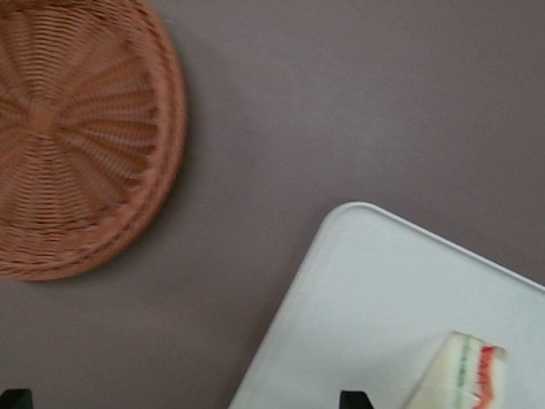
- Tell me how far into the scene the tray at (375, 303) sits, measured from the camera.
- Depth: 0.482 metres.
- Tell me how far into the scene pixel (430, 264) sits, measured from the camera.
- Depth: 0.477 metres.
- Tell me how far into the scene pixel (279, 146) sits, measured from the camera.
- Depth: 0.485 metres.
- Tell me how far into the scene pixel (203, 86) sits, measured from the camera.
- Depth: 0.489 metres.
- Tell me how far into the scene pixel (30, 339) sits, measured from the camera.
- Depth: 0.508 metres.
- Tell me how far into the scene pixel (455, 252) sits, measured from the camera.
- Depth: 0.476 metres.
